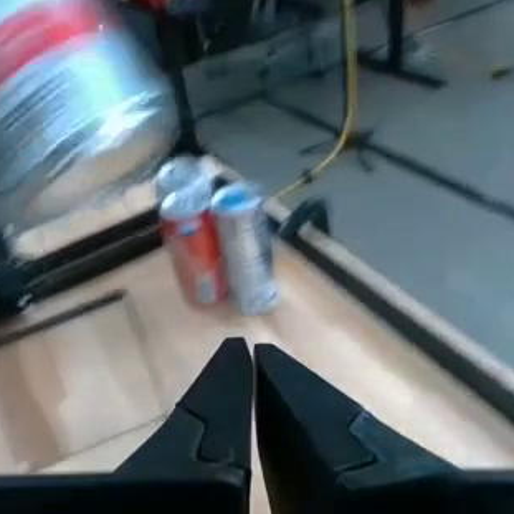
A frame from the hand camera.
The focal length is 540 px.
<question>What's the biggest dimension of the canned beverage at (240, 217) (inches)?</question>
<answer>about 5.7 in</answer>
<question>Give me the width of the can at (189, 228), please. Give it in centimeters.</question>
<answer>about 5.1 cm</answer>
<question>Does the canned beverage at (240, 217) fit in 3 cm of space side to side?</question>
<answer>no</answer>
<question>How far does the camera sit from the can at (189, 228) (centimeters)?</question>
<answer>about 54.4 cm</answer>
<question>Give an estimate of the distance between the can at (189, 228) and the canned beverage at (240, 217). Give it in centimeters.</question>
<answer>about 6.0 cm</answer>
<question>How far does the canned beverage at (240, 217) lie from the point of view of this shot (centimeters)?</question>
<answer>about 51.3 cm</answer>
